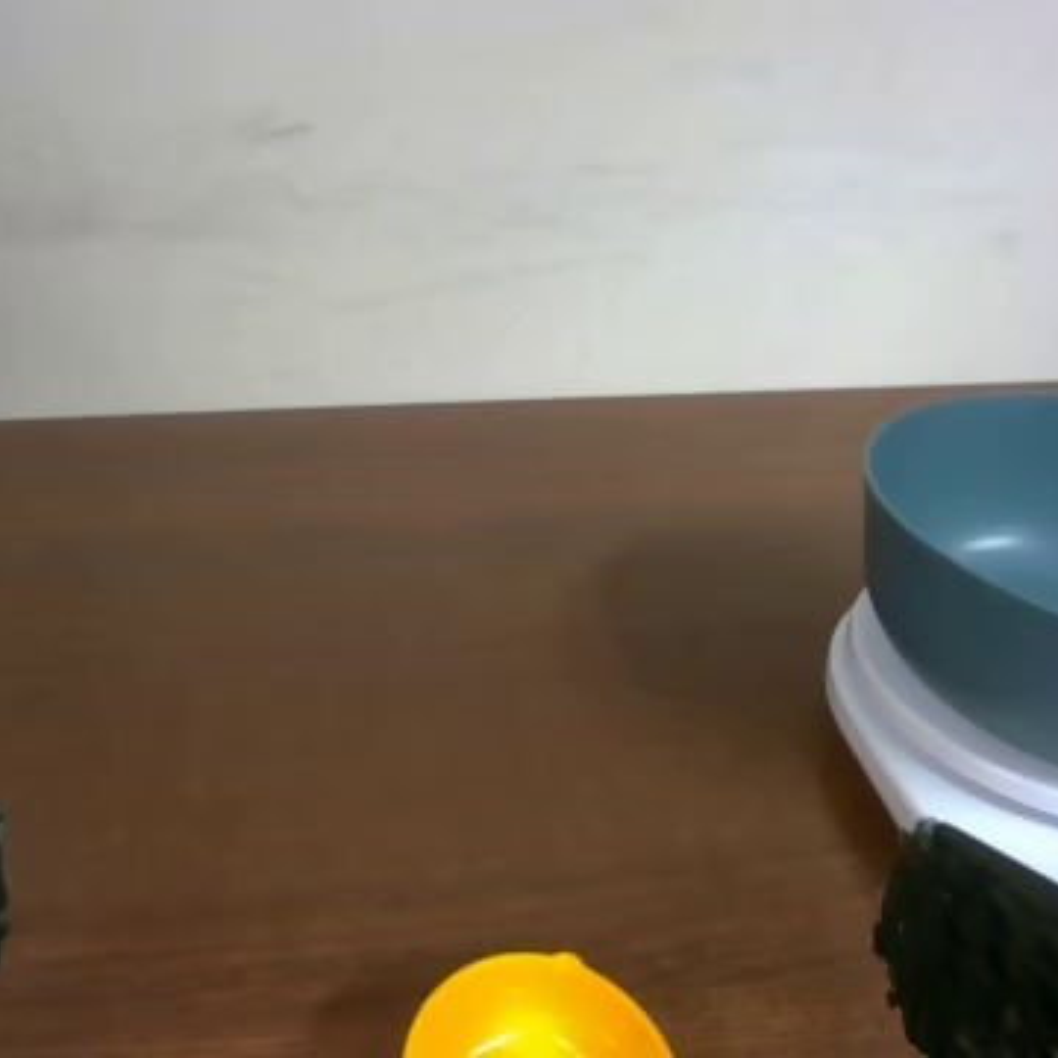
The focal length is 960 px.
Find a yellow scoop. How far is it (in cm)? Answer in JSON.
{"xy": [527, 1003], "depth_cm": 23.2}
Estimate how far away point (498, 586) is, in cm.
44.1
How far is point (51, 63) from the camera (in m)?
0.512
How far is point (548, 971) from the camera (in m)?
0.233
